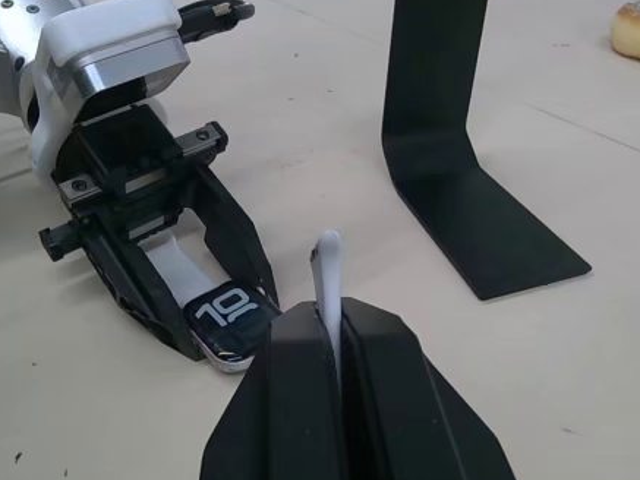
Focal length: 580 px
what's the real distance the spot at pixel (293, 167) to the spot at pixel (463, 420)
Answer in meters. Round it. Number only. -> 0.27
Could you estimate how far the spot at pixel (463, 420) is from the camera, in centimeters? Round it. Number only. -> 7
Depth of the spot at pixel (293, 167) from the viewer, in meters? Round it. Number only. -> 0.33
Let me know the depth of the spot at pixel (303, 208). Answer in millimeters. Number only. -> 300
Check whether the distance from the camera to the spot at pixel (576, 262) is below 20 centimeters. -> no
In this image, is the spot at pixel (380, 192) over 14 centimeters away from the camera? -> yes
